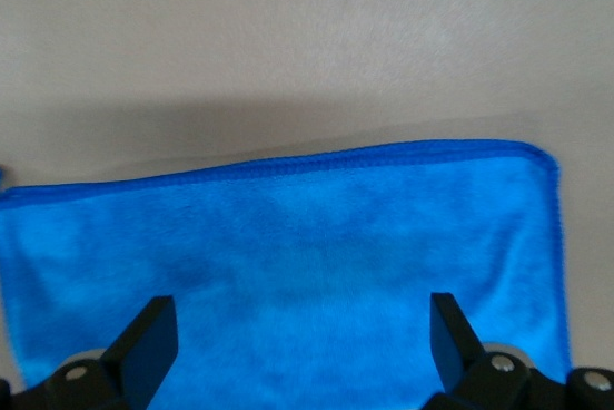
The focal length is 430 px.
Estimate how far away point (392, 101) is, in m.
0.216
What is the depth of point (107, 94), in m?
0.211
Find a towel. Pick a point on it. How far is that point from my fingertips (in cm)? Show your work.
Where the fingertips would meet: pixel (303, 302), depth ≈ 16.4 cm
Towel: pixel (300, 265), depth ≈ 21.9 cm
Ahead = object depth - fingertip depth = 21.9 - 16.4 = 5.5 cm
Right of the fingertips ≈ -0.5 cm
Down from the fingertips ≈ 0.1 cm
Total distance = √(ahead² + right² + down²) = √(5.5² + (-0.5)² + 0.1²) = 5.5 cm
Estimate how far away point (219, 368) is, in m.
0.227
